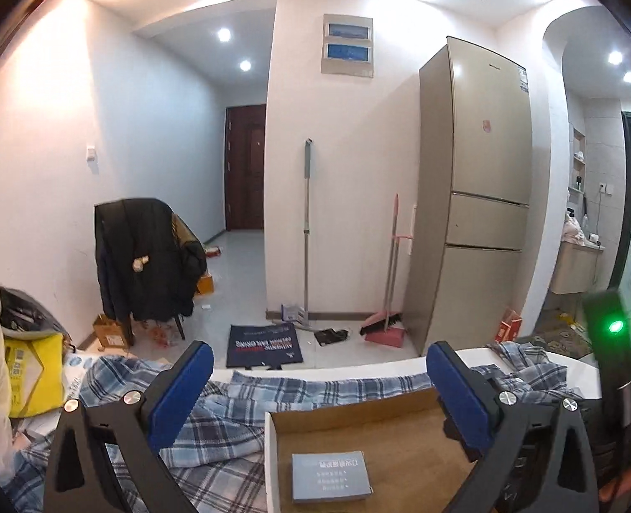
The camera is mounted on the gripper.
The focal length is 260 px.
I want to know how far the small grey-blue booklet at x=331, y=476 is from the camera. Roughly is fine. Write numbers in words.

fifteen centimetres

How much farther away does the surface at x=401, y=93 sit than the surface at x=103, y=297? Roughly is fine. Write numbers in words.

twenty-five centimetres

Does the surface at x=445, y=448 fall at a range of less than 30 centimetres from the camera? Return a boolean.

true

